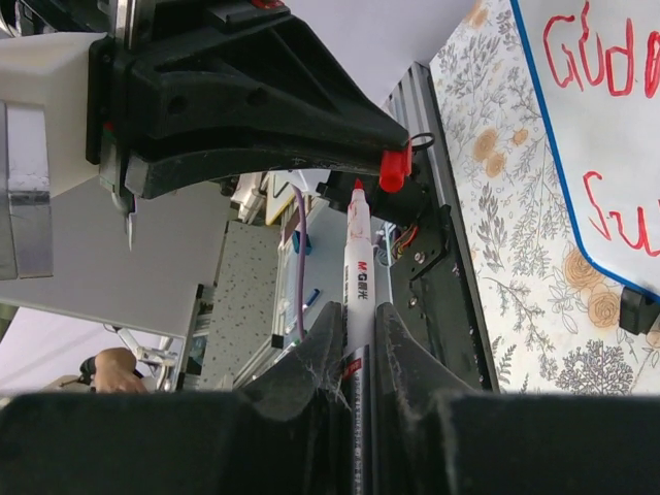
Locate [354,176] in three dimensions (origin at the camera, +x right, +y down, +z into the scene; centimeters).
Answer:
(2.9, -8.1, 51.3)

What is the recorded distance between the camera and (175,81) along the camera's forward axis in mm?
149

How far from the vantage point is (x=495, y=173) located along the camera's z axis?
1.565 ft

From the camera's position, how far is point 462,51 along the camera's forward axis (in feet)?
2.052

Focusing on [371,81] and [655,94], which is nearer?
[655,94]

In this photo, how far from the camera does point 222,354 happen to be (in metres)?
2.255

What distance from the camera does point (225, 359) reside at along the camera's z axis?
2.244 m

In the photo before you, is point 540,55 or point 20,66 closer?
point 20,66

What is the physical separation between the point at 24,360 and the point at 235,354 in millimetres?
1549

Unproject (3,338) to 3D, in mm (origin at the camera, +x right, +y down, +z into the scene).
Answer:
(-2018, 568, 2892)

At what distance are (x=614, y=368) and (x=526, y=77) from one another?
328 millimetres

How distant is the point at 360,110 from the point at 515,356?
0.274 metres

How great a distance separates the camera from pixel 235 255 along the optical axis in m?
2.550

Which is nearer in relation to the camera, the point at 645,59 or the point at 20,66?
the point at 20,66

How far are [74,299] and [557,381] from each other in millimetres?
2330

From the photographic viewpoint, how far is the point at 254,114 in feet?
0.589

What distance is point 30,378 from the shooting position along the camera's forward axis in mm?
2843
